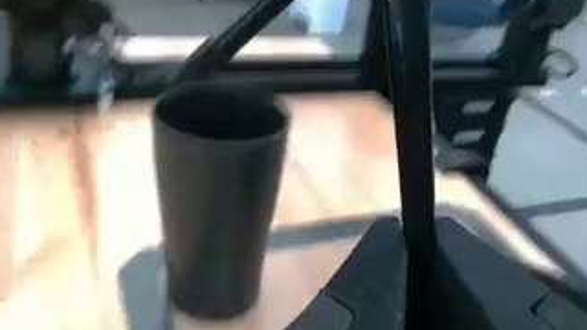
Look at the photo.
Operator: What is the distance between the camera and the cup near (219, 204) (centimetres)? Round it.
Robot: About 33 centimeters.
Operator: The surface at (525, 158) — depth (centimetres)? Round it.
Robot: About 256 centimeters.
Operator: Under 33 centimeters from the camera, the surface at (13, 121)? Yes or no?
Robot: No.
